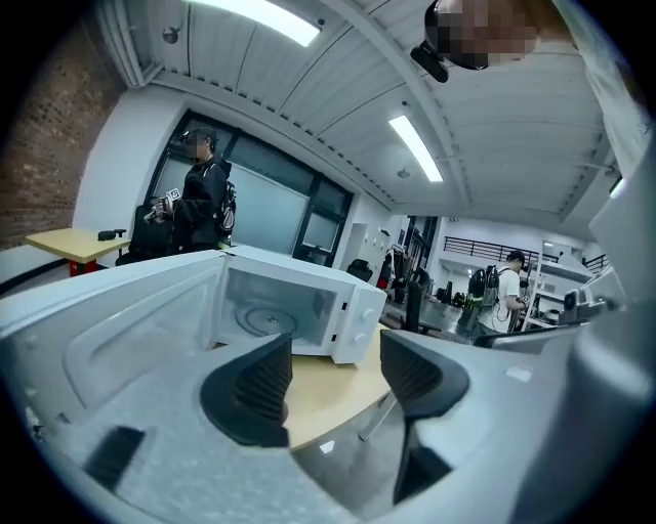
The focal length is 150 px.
[INFO] the point at (250, 168) z-depth: 2.16 m
[INFO] deeper of the point at (395, 380) and the point at (415, 209): the point at (415, 209)
[INFO] the point at (337, 190) camera range: 3.16 m
[INFO] depth order the point at (393, 157) vs the point at (201, 279) - farther: the point at (393, 157)
[INFO] the point at (242, 170) camera distance: 2.09 m
[INFO] the point at (393, 157) to the point at (415, 209) dist: 1.54 m
